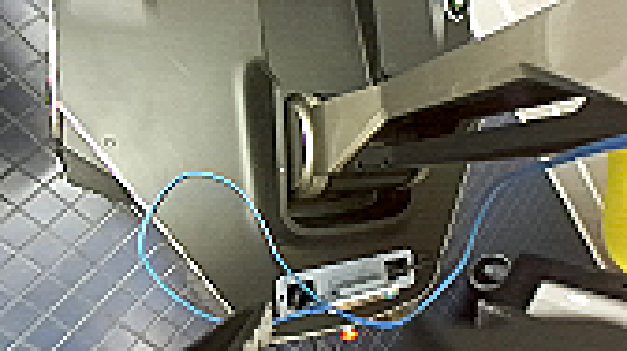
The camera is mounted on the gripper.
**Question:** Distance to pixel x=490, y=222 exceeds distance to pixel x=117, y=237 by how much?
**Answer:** Depth difference is 500mm.

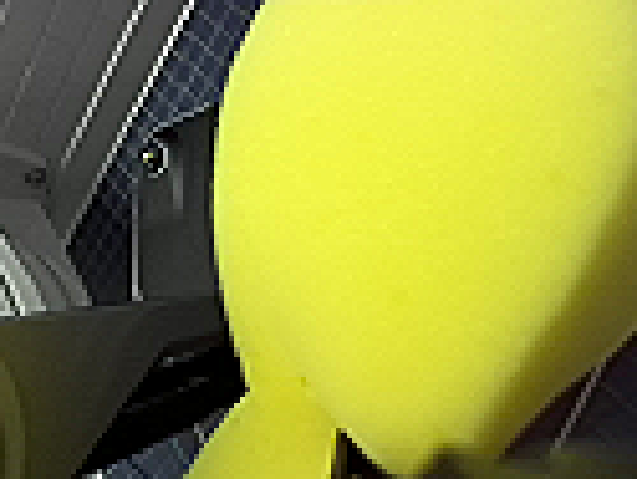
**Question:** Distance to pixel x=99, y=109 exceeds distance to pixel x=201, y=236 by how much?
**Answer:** Depth difference is 395mm.

